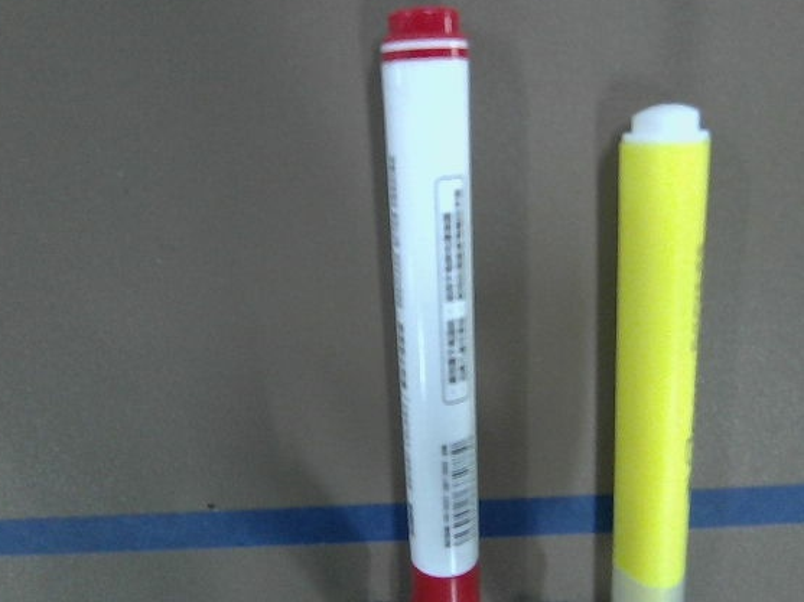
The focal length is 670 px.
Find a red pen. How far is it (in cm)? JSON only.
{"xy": [439, 322], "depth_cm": 12.9}
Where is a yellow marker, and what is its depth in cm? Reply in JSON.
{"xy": [660, 365], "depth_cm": 13.2}
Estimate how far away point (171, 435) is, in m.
0.154
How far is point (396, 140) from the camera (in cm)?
12.3
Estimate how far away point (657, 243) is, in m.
0.125
